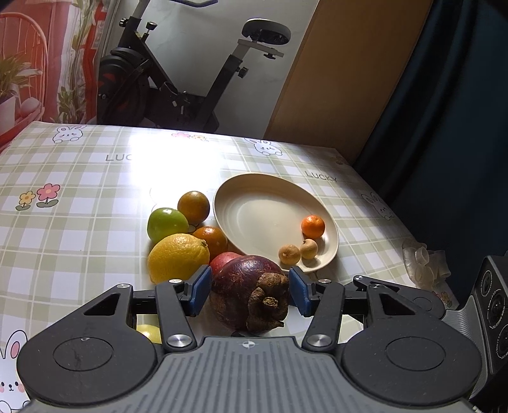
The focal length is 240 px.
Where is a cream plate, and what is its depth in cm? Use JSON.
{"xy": [260, 211], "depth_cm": 36.8}
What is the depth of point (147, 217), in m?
0.296
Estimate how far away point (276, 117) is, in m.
0.698
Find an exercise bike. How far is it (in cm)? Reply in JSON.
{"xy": [126, 95], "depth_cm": 99.0}
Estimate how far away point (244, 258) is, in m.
0.151
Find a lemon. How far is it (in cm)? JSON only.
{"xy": [177, 257], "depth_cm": 20.7}
